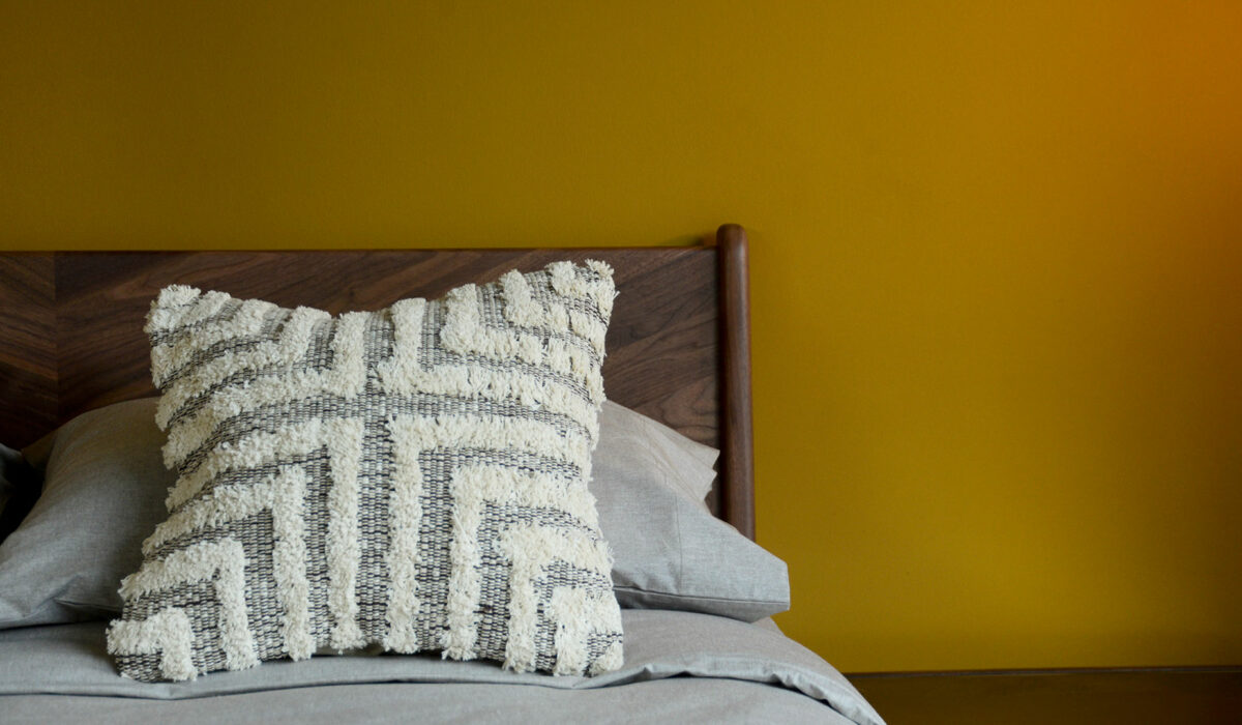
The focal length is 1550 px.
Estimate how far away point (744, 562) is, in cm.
167.8
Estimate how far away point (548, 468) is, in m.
1.517
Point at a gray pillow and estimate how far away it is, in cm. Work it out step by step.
Location: (676, 525)
Edges: (601, 410), (745, 619)
Size in the image = sqrt((745 - 601)^2 + (619 - 410)^2) = 254 px
Actual size: about 27.6 cm
Depth = focal length * actual size / size in the image = 1550 * 27.6 / 254 = 168.4 cm
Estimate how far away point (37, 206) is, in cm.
210.1
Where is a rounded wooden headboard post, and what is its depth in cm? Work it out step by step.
Location: (735, 381)
Edges: (731, 224), (745, 534)
Size in the image = sqrt((745 - 731)^2 + (534 - 224)^2) = 310 px
Actual size: about 41.6 cm
Depth = focal length * actual size / size in the image = 1550 * 41.6 / 310 = 208.0 cm
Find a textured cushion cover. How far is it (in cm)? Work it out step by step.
Location: (380, 483)
Edges: (145, 543), (596, 438)
Size in the image = sqrt((596 - 145)^2 + (543 - 438)^2) = 463 px
Actual size: about 44.3 cm
Depth = focal length * actual size / size in the image = 1550 * 44.3 / 463 = 148.3 cm
